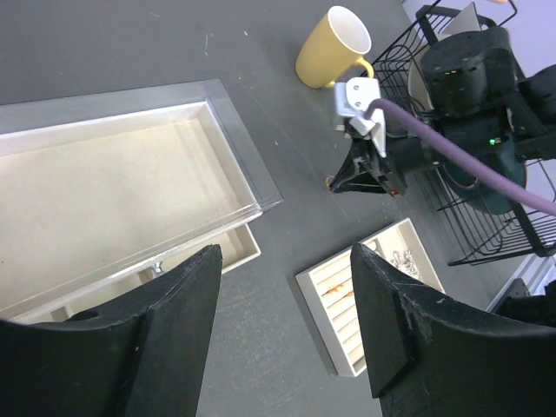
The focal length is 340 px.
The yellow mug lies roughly 16.2 inches from the fingertips.
